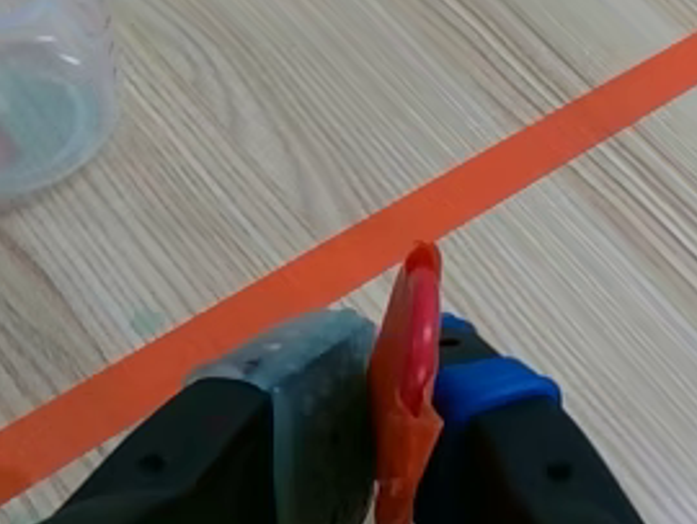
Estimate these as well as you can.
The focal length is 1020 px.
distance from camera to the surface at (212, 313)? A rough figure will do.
About 0.31 m
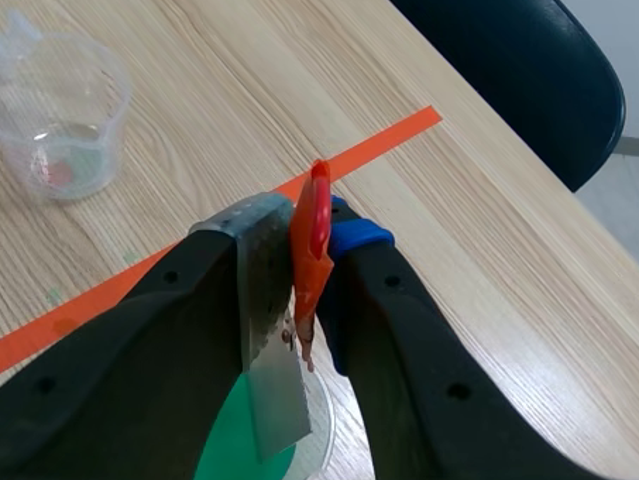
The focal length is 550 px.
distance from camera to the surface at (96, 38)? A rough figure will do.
About 0.48 m
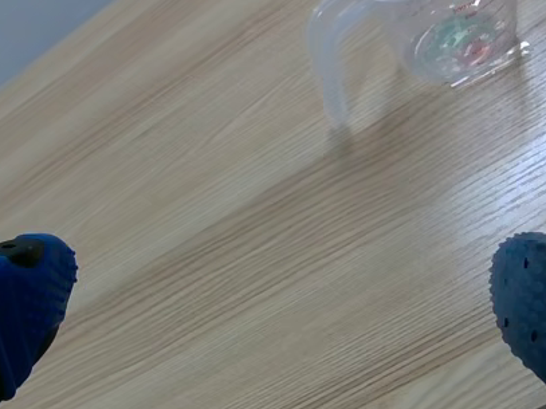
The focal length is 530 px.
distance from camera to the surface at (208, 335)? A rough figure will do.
About 0.33 m
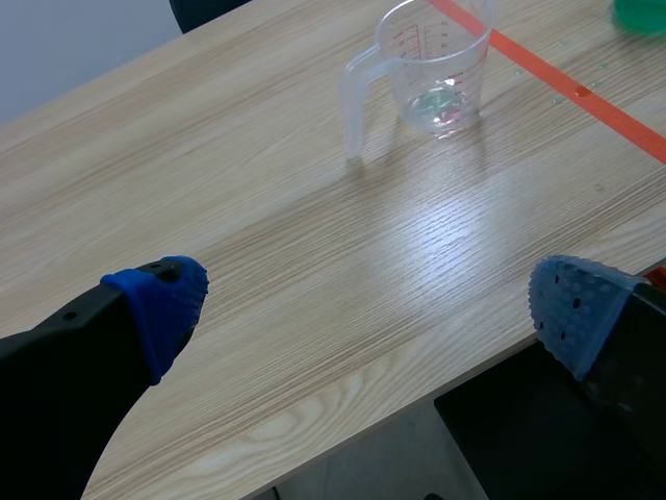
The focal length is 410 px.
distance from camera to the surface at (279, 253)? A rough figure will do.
About 0.35 m
